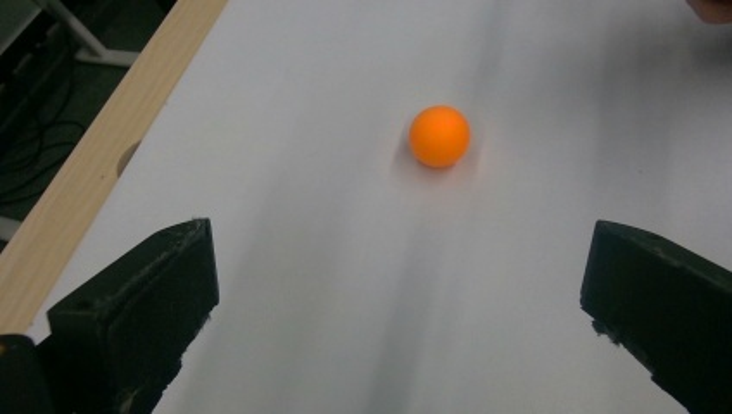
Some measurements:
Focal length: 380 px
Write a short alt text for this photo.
Robot gripper above a white tabletop
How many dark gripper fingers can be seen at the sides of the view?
There are two dark gripper fingers.
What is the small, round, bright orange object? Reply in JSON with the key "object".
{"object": "ball"}
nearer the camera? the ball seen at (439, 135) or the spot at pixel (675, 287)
spot at pixel (675, 287)
